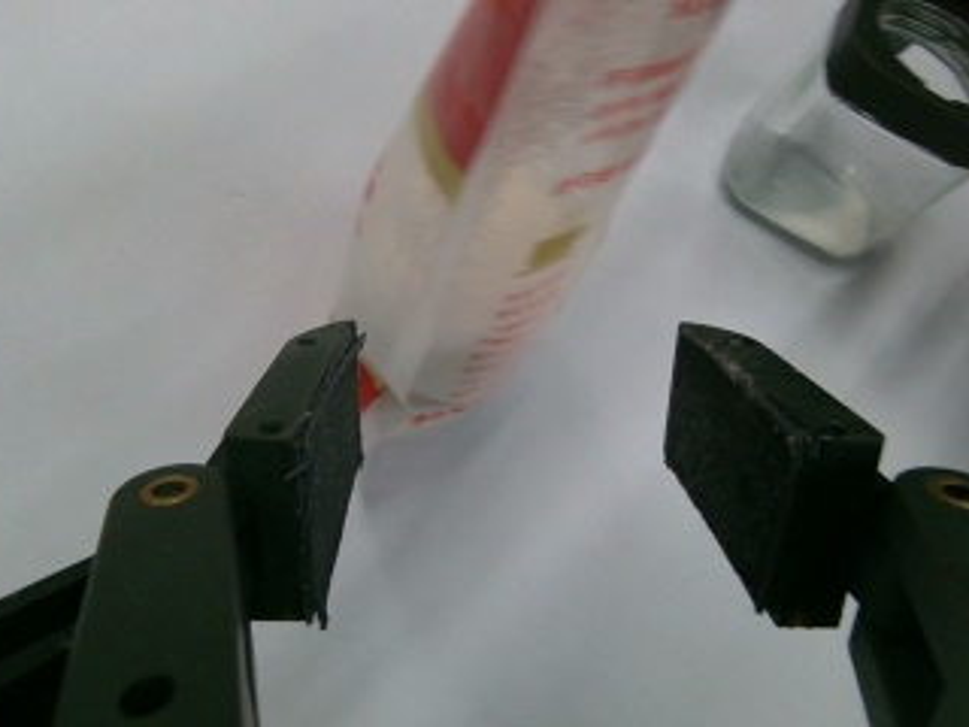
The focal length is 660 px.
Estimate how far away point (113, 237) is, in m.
0.215
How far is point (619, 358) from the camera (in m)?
0.249
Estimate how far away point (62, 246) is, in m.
0.209
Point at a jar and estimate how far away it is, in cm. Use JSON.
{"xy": [870, 137], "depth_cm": 24.4}
